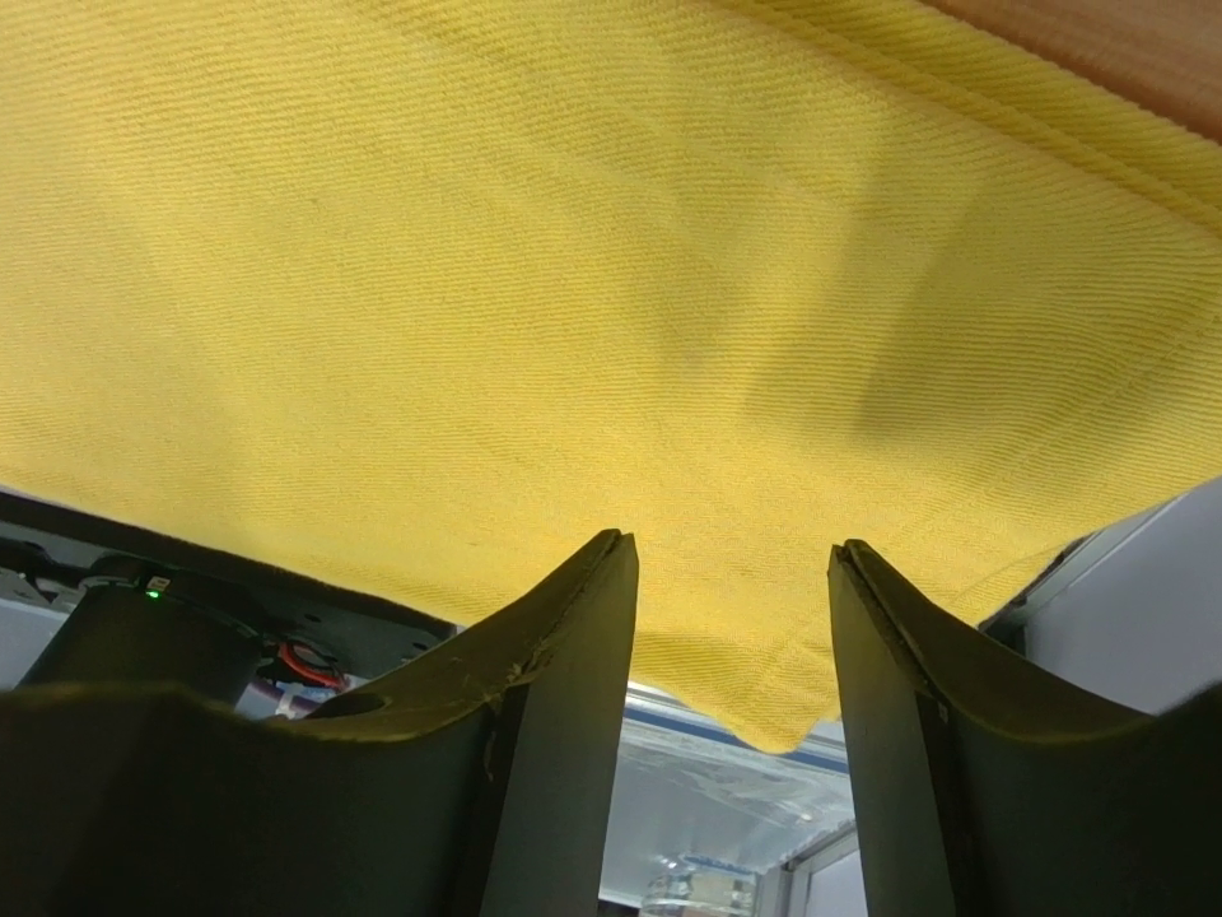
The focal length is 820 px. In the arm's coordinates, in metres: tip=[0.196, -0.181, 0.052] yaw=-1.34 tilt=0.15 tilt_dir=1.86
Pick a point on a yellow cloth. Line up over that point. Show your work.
Yellow cloth: pixel (435, 284)
Where the gripper would land: (757, 407)
Offset right in the image ≈ -0.067 m
Offset up in the image ≈ 0.020 m
Image right, in the arm's axes = (cos(yaw), sin(yaw)) = (cos(-1.34), sin(-1.34)) = (0.229, -0.973)
Image up, in the arm's axes = (-sin(yaw), cos(yaw)) = (0.973, 0.229)
Move = offset right · image right + offset up · image up = -0.067 · (0.229, -0.973) + 0.020 · (0.973, 0.229) = (0.004, 0.070) m
Target = tip + move = (0.196, -0.181) + (0.004, 0.070) = (0.200, -0.111) m
Length of the move = √(0.004² + 0.070²) = 0.070 m
Lined up before the move (within 0.02 m)? 0.070 ≥ 0.02, so no
